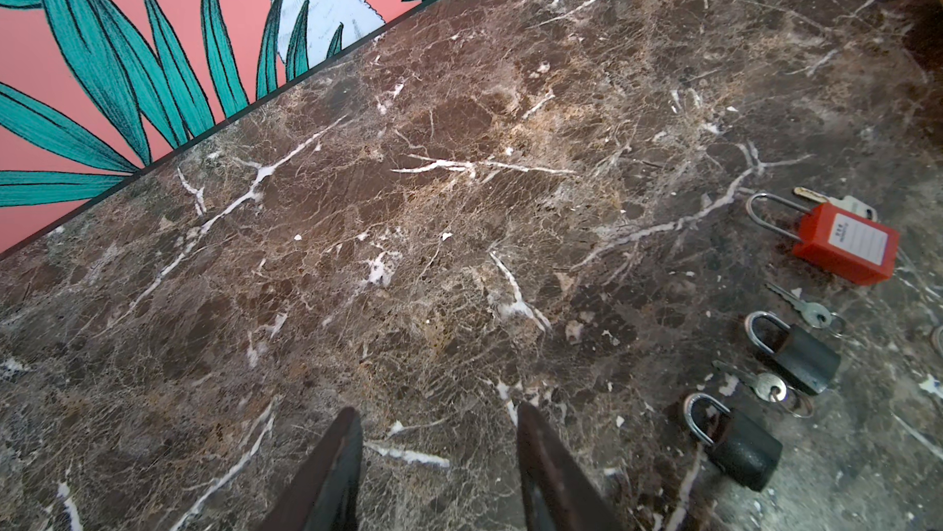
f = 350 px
**Which object has the smaller distance to the gripper's fingertips, the red padlock @ (x=844, y=243) or the small black lock @ (x=806, y=362)?**
small black lock

**Is the robot hand farther right than the small silver key @ (x=813, y=312)?**
nope

**Is a 20 cm forward movement of the gripper going to overshoot the small silver key @ (x=813, y=312) with the fingertips?**
yep

